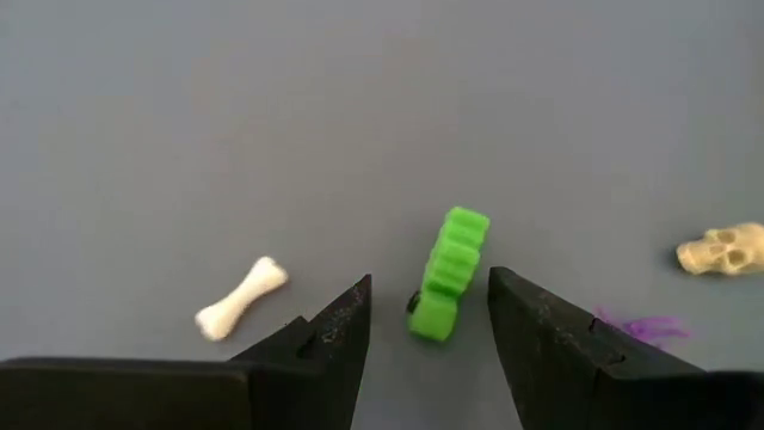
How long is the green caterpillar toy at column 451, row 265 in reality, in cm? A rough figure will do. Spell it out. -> Four centimetres
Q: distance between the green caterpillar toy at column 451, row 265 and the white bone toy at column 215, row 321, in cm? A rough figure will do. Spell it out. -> Six centimetres
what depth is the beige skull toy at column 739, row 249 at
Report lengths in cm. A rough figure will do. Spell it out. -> Eleven centimetres
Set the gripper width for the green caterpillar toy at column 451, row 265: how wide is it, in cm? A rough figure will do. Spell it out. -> One centimetre
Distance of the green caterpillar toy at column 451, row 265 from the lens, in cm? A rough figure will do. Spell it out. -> Ten centimetres
